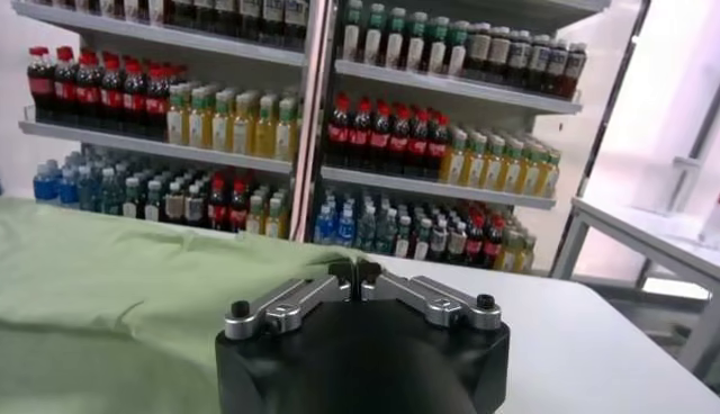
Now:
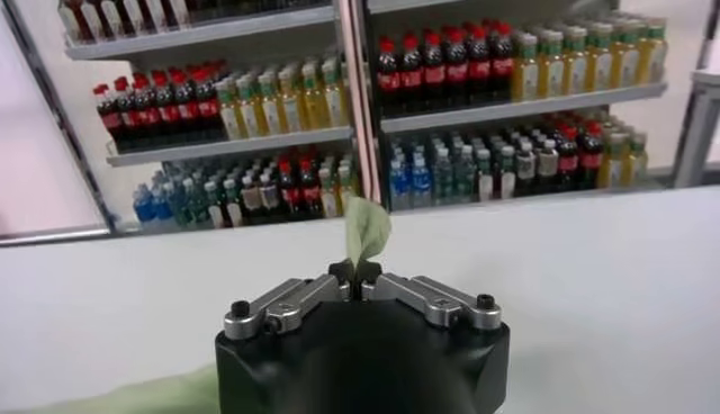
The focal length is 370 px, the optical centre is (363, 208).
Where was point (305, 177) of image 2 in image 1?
[236, 199]
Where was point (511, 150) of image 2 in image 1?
[429, 223]
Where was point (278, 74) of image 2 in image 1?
[236, 96]
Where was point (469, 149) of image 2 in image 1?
[394, 212]
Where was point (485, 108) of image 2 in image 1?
[414, 181]
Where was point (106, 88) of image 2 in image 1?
[45, 52]
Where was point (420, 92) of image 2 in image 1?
[362, 151]
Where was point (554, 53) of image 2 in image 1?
[478, 151]
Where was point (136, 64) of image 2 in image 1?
[88, 40]
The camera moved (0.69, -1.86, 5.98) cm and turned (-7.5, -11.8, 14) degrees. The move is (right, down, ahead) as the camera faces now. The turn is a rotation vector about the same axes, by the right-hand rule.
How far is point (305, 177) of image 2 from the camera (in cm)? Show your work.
Match in image 1: (236, 199)
Lens distortion: small
Without the rotation = (236, 199) rotated by (7.5, 11.8, -14) degrees = (311, 173)
Disparity in x = 311 − 305 = 6 px, too small to triangulate
Depth by eye ≈ 129.2 cm
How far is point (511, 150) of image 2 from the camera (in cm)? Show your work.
Match in image 1: (429, 223)
Lens distortion: small
Without the rotation = (429, 223) rotated by (7.5, 11.8, -14) degrees = (508, 147)
Disparity in x = 508 − 511 = -3 px, too small to triangulate
Depth by eye ≈ 120.7 cm
